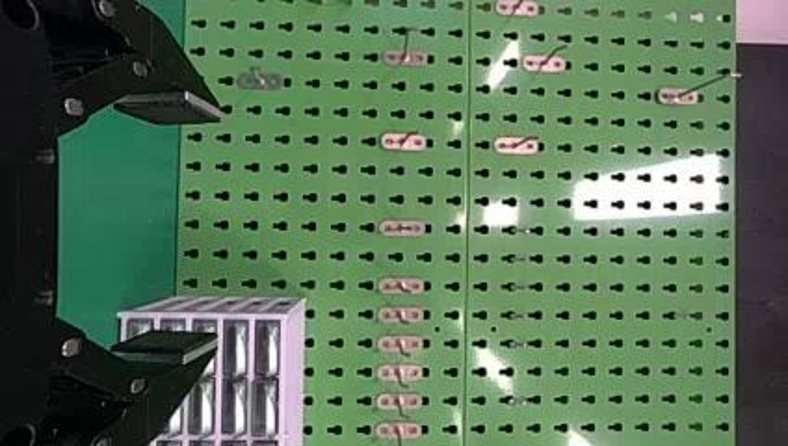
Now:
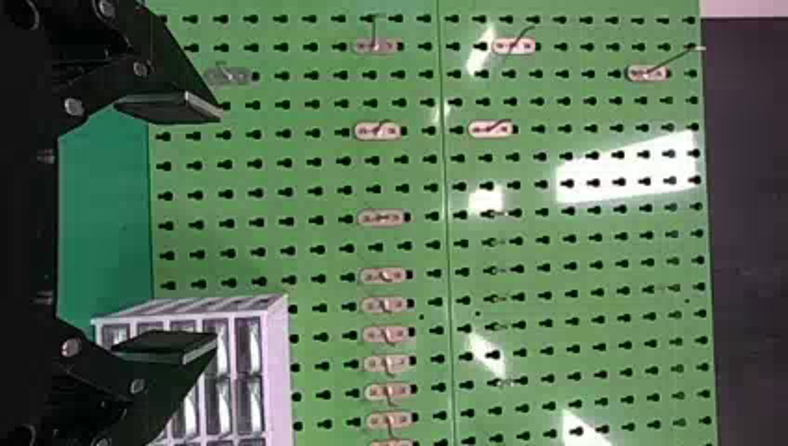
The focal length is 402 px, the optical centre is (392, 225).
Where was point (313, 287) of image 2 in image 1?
[331, 292]
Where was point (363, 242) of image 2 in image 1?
[383, 251]
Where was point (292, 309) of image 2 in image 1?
[310, 313]
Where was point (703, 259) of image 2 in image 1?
[727, 288]
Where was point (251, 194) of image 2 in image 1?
[276, 197]
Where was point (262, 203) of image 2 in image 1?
[286, 207]
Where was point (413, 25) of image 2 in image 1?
[445, 39]
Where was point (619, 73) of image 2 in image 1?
[650, 95]
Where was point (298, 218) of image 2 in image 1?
[320, 224]
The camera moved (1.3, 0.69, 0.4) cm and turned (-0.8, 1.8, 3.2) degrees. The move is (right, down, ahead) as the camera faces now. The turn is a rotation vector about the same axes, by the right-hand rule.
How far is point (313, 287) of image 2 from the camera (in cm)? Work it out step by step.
In image 1: (331, 292)
Lens distortion: small
With the camera's turn undone = (331, 292) rotated by (0.8, -1.8, -3.2) degrees = (322, 290)
Shift in x = 322 - 313 = 9 px, too small to triangulate
Depth: about 59.3 cm
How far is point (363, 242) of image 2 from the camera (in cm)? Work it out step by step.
In image 1: (383, 251)
Lens distortion: small
With the camera's turn undone = (383, 251) rotated by (0.8, -1.8, -3.2) degrees = (372, 246)
Shift in x = 372 - 363 = 9 px, too small to triangulate
Depth: about 59.9 cm
